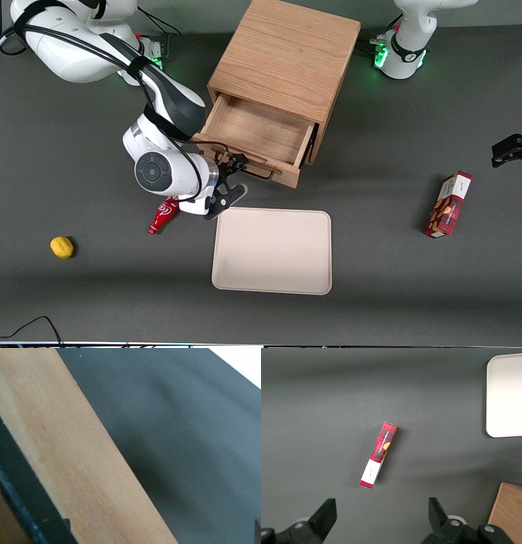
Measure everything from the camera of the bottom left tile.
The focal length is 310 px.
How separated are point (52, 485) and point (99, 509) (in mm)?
31

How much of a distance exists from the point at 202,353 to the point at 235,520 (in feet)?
0.68

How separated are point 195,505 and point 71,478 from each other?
24.4 centimetres

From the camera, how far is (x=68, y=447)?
8.19 inches

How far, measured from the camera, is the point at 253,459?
1.116 ft

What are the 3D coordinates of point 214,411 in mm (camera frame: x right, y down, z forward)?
(97, -40, 346)

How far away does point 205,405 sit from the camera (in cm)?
34.8

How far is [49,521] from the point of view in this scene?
117 mm

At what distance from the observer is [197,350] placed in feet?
1.09

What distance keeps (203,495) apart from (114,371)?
0.635ft

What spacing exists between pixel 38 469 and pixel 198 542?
29.6cm

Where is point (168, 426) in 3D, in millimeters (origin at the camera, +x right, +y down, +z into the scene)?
(48, -24, 382)

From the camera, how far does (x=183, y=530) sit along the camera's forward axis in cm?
42.1

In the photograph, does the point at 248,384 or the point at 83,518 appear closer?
the point at 83,518

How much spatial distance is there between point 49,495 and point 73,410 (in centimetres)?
7.3

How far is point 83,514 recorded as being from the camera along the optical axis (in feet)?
0.61

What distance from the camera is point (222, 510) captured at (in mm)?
381

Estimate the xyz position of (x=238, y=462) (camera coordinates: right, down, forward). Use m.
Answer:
(0.126, 0.019, 0.351)

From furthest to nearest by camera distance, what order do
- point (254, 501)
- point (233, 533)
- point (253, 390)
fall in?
point (233, 533), point (254, 501), point (253, 390)

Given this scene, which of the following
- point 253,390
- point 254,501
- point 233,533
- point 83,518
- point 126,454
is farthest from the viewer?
point 126,454

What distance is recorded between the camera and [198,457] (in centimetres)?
37.5

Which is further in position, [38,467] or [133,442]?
[133,442]
